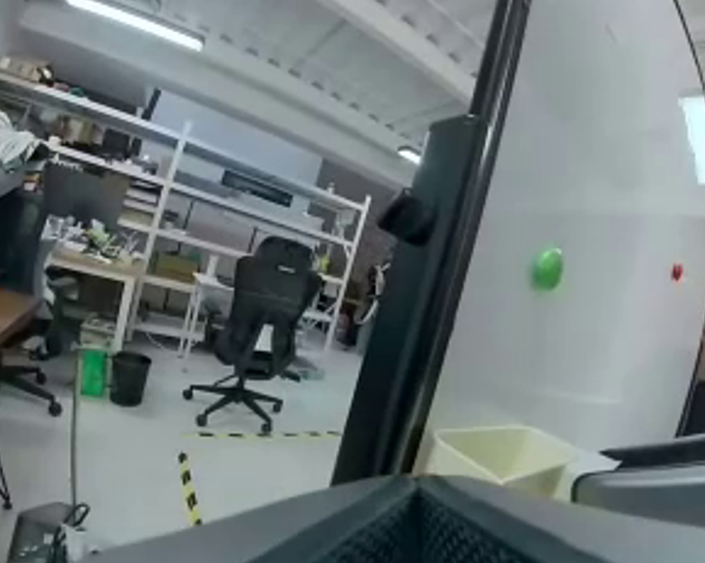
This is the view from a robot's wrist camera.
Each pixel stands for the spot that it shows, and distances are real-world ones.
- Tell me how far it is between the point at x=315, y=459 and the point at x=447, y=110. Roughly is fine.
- approx. 370 centimeters
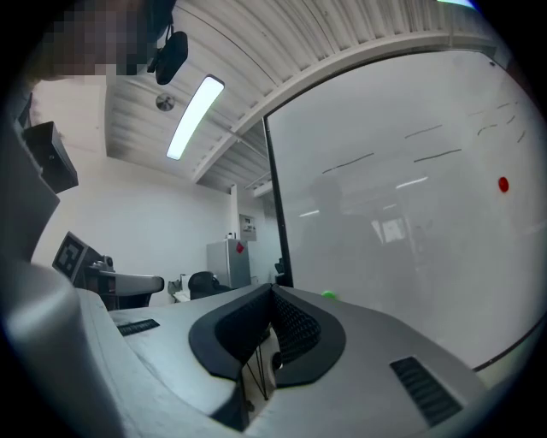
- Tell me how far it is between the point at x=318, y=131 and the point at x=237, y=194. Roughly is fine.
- approx. 310 centimeters
